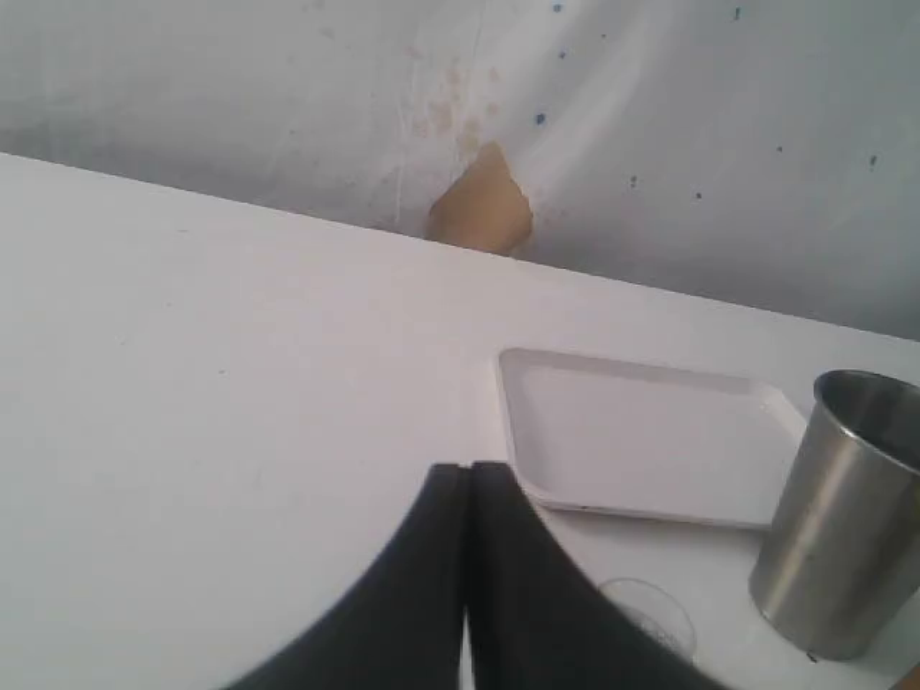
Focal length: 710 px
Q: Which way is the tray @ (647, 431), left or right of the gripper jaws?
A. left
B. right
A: B
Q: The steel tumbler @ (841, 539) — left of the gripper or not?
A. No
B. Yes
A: A
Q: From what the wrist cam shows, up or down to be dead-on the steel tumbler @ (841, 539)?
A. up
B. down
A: B
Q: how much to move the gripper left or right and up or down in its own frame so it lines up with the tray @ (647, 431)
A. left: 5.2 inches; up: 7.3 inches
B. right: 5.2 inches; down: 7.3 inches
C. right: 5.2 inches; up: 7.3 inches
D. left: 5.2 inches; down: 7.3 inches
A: B
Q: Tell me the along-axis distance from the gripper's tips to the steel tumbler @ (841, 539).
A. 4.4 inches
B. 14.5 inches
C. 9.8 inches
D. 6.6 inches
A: D
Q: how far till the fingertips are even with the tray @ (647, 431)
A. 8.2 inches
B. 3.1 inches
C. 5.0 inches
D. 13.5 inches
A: D
